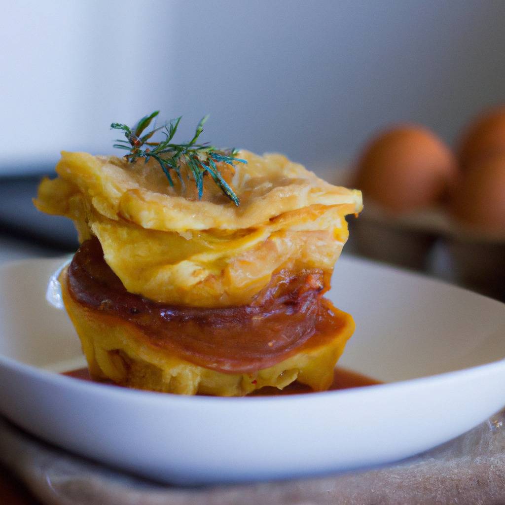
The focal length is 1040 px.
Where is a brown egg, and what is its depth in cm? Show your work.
Position in the image: (405, 169)
Edges: (355, 180), (454, 159)
Size in the image = sqrt((454 - 355)^2 + (180 - 159)^2) = 101 px
Actual size: about 5.3 cm
Depth = focal length * actual size / size in the image = 1040 * 5.3 / 101 = 54.6 cm
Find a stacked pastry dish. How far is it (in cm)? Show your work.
Position in the image: (204, 274)
Edges: (37, 206), (350, 317)
Size in the image = sqrt((350 - 37)^2 + (317 - 206)^2) = 332 px
Actual size: about 7.8 cm
Depth = focal length * actual size / size in the image = 1040 * 7.8 / 332 = 24.4 cm
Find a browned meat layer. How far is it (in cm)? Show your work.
Position in the image: (215, 325)
Edges: (70, 293), (337, 333)
Size in the image = sqrt((337 - 70)^2 + (333 - 293)^2) = 270 px
Actual size: about 6.4 cm
Depth = focal length * actual size / size in the image = 1040 * 6.4 / 270 = 24.7 cm
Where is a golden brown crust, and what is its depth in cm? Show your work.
Position in the image: (202, 229)
Edges: (35, 204), (345, 236)
Size in the image = sqrt((345 - 35)^2 + (236 - 204)^2) = 312 px
Actual size: about 7.2 cm
Depth = focal length * actual size / size in the image = 1040 * 7.2 / 312 = 24.0 cm
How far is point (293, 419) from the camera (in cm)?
20.4
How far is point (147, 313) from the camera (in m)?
0.24
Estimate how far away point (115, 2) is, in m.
0.75
